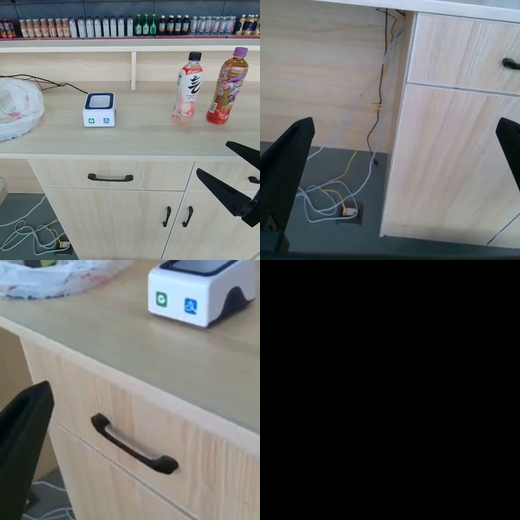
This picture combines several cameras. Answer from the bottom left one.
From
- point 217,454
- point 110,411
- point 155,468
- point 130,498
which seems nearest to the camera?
point 217,454

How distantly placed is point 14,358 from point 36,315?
88.2 cm

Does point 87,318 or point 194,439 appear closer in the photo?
point 194,439

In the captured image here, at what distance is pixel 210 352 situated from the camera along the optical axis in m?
0.388

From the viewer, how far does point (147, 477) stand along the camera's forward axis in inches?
16.81

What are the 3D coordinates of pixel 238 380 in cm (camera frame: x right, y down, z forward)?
(9.9, -0.9, 33.6)

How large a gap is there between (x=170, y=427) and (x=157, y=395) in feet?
0.107

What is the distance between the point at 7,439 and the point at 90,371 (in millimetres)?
325

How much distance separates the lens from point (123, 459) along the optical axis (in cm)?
45.3

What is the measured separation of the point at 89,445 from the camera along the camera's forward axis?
1.691 feet

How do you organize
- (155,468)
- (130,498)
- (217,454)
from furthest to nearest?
1. (130,498)
2. (155,468)
3. (217,454)

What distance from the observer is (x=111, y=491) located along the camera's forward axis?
52.3 cm

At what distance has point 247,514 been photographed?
0.313 meters

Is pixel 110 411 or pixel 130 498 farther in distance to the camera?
pixel 130 498

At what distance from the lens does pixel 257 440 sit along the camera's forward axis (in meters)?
0.271

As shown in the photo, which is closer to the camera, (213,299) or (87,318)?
(213,299)

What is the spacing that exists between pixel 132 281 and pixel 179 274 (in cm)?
20.0

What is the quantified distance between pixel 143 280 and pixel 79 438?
0.280 meters

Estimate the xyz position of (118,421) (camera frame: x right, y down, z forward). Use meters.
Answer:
(-0.011, 0.034, 0.418)

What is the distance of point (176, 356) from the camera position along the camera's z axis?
1.276 feet

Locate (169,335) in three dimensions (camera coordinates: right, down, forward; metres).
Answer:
(0.046, -0.062, 0.432)

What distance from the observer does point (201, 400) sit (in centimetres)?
31.6

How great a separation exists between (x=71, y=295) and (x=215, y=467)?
0.386 meters
